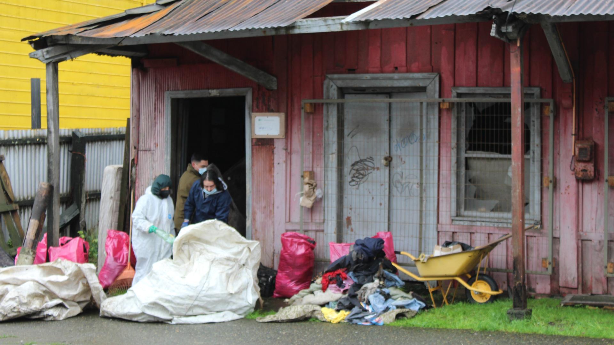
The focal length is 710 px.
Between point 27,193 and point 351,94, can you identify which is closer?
point 351,94

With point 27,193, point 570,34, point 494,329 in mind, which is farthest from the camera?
point 27,193

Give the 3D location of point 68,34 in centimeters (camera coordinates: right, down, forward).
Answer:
(-281, -163, 837)

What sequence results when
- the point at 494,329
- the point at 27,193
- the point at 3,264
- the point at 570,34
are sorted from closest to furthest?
the point at 494,329 → the point at 570,34 → the point at 3,264 → the point at 27,193

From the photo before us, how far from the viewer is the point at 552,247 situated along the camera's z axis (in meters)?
8.03

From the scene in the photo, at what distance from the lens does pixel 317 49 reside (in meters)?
9.05

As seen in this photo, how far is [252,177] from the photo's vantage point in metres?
9.42

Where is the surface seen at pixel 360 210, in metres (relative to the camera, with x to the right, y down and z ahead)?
(0.68, 0.48, 8.98)

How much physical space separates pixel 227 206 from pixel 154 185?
0.94 meters

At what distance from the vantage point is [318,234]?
9.04 meters

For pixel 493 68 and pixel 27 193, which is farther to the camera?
pixel 27 193

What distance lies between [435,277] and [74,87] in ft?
29.4

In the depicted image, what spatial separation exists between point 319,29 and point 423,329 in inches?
125

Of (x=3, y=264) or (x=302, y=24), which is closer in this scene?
(x=302, y=24)

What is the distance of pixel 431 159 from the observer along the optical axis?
8578 millimetres

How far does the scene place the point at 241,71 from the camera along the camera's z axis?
29.3ft

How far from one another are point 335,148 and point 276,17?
2.04 meters

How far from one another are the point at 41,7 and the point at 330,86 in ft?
23.1

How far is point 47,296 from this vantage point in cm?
759

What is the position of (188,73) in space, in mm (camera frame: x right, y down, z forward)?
(-1646, -1372, 9820)

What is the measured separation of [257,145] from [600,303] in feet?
14.9

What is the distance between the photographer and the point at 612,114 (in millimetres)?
7777

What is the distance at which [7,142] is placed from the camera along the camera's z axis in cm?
1124
